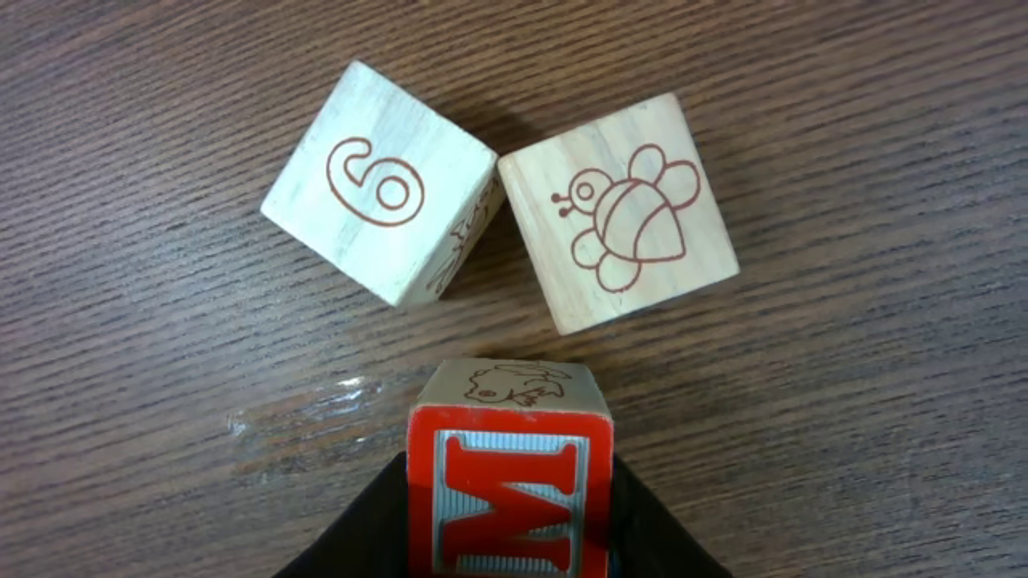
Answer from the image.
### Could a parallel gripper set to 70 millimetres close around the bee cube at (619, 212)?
yes

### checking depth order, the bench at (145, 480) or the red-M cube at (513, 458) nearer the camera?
the red-M cube

